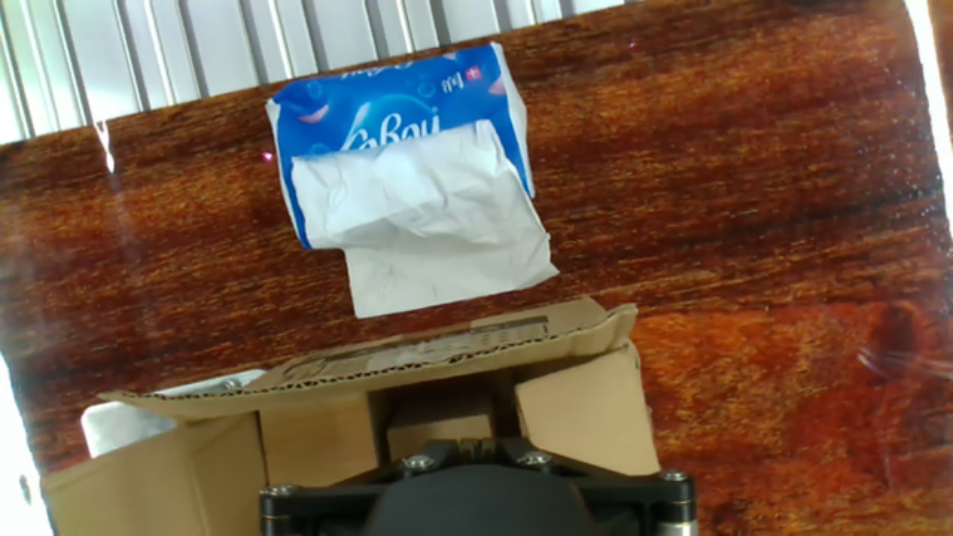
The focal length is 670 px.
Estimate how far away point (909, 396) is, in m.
0.44
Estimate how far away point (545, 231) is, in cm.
40.7
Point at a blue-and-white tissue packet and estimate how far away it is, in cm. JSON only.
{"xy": [402, 206], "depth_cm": 38.8}
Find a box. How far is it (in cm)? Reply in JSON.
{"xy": [283, 431], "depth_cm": 38.2}
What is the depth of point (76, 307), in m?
0.45
